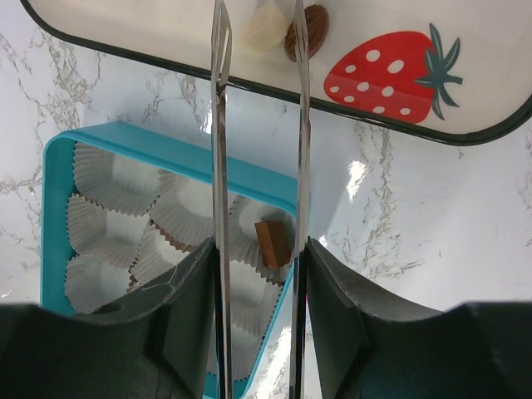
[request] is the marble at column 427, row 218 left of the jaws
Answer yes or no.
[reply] No.
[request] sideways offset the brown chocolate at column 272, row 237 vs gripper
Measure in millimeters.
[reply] Right: 8 millimetres.
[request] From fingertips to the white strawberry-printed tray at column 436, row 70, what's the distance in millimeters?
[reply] Approximately 164 millimetres.
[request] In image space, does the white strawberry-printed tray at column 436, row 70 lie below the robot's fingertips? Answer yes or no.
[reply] No.
